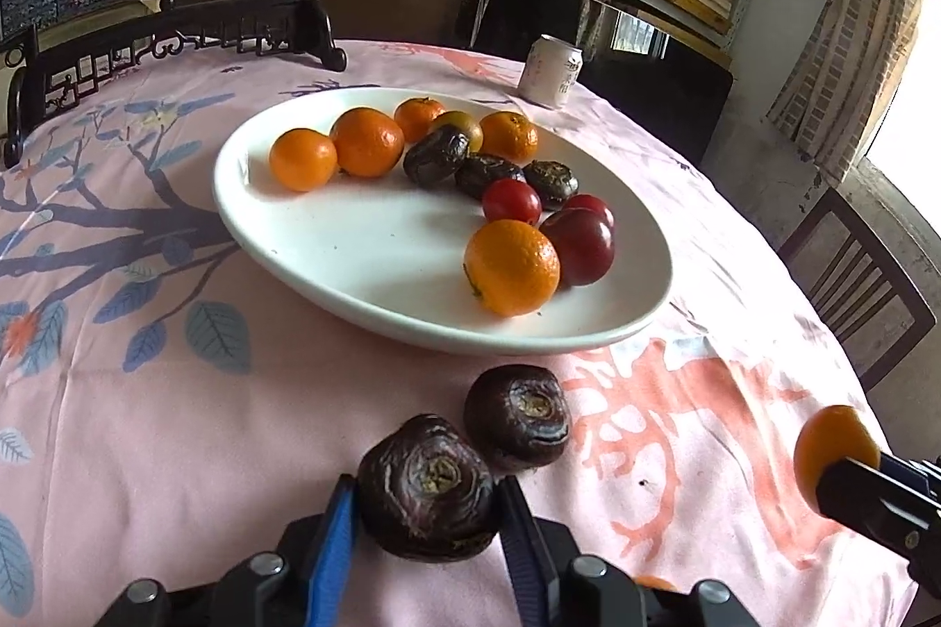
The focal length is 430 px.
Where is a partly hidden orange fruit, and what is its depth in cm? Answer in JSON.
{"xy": [513, 269], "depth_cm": 15.7}
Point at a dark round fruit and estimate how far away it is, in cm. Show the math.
Pixel: (424, 485)
Endpoints: (383, 439), (472, 556)
Size in pixels = √((472 − 383)² + (556 − 439)²) = 147 px
Physical size ≈ 4.1 cm
Distance = focal length × physical size ÷ size in pixels = 430 × 4.1 ÷ 147 = 12.0 cm
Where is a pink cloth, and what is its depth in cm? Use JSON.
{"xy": [104, 400], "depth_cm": 12.8}
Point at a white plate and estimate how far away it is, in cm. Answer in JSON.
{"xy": [374, 250], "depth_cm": 19.2}
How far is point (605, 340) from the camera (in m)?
0.15
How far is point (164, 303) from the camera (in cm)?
15.9
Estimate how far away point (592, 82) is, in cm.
184.3
